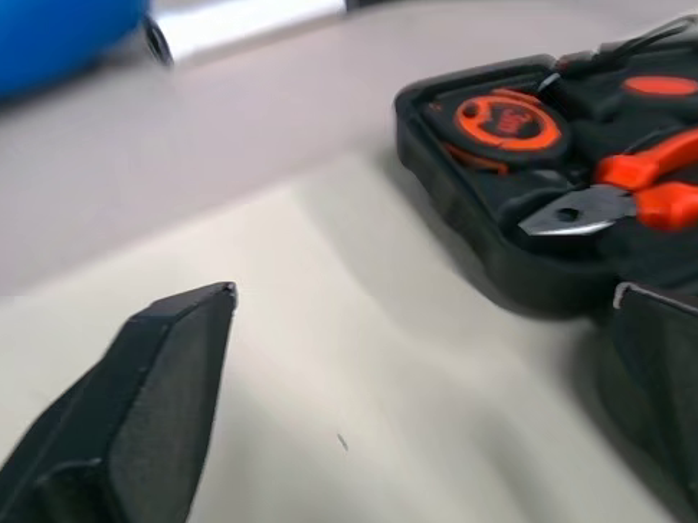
Between the spot at [458, 207] and the spot at [560, 247], what's the distance, in cm?
Answer:
about 4 centimetres
Between the spot at [399, 519] and the spot at [65, 433], what's the distance, in cm?
Answer:
about 11 centimetres
Between the spot at [475, 346] and the spot at [105, 387], what's the distance, in cm?
Answer:
about 15 centimetres
What's the camera's distance to the spot at [458, 207], in cm?
Answer:
about 22 centimetres
